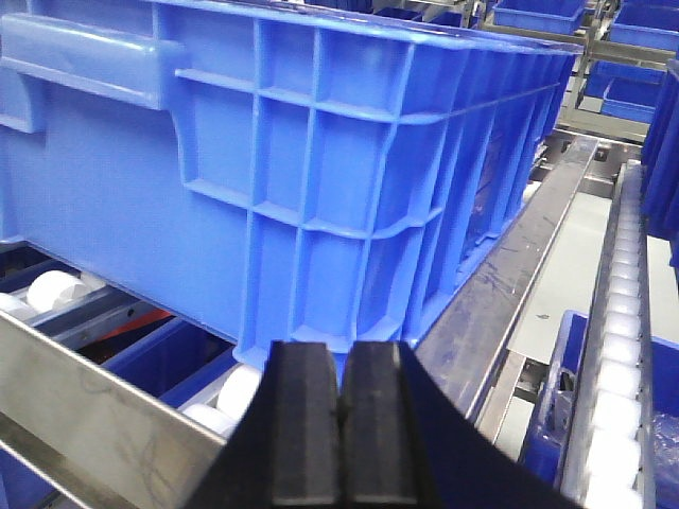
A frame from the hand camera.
what is distance of pixel x=643, y=471 to the camera
In centimeters, please. Answer in a sentence.
The camera is separated from pixel x=643, y=471 by 25.6 cm.
Figure out the depth difference between pixel x=93, y=188 and the closer pixel x=94, y=59
In centimeters, please. Answer in a sentence.
The front-to-back separation from pixel x=94, y=59 back to pixel x=93, y=188 is 6.4 cm.
How far does pixel x=271, y=155 lie from the point of view of this shot, in centimeters? Answer in a sentence.
The camera is separated from pixel x=271, y=155 by 23.1 cm.
From pixel x=94, y=59, how far is pixel x=180, y=182, in centimeters? Answer in a sentence.
In the real scene, pixel x=94, y=59 and pixel x=180, y=182 are separated by 6.6 cm, point to point.
Distance from camera: which is greater, pixel x=212, y=33 or pixel x=280, y=316? Answer in a sentence.
Between pixel x=280, y=316 and pixel x=212, y=33, the one that lies farther from the camera is pixel x=280, y=316.
What's the depth to pixel x=180, y=182, in centimeters? Answer in a sentence.
Along the camera's viewing axis, pixel x=180, y=182 is 26.4 cm out.
